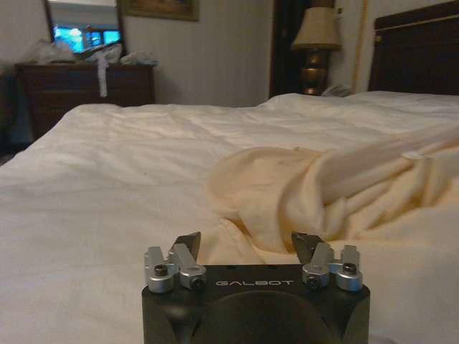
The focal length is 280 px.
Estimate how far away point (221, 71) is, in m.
3.605
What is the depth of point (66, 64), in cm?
260.1
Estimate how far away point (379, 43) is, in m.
2.089
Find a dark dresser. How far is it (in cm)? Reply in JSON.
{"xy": [56, 87], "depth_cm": 261.3}
